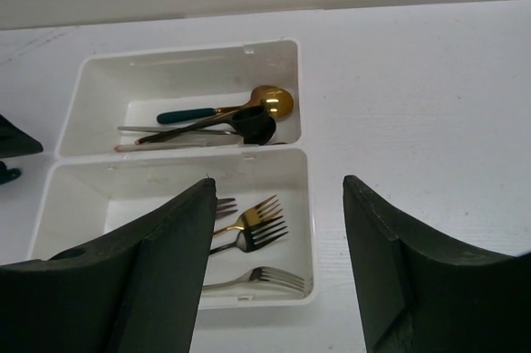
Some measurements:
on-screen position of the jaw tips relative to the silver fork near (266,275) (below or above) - above
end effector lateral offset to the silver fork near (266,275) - left 0.8 inches
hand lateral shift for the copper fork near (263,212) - left 1.0 inches
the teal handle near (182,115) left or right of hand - left
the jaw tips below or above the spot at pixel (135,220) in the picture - above
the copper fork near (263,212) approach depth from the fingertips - 4.6 inches
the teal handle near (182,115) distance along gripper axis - 9.6 inches
